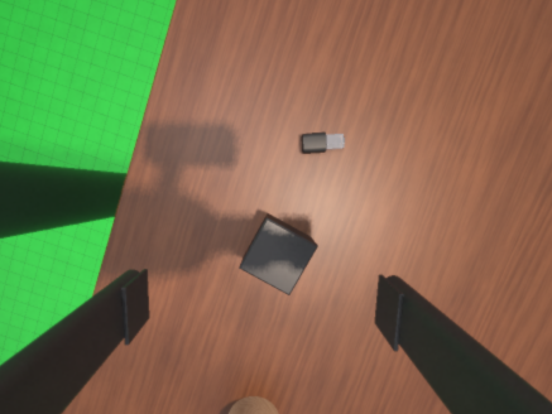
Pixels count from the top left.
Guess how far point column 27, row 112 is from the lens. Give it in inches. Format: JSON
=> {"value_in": 35.7}
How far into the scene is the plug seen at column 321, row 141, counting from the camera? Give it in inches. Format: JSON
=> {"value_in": 9.7}
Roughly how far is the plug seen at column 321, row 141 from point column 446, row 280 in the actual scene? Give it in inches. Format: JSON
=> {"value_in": 6.6}
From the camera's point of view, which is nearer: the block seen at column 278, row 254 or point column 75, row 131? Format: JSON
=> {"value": "block seen at column 278, row 254"}
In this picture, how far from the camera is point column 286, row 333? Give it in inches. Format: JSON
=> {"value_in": 10.7}
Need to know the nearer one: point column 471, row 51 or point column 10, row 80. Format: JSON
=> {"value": "point column 471, row 51"}
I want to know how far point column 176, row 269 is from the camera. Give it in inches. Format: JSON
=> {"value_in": 10.4}
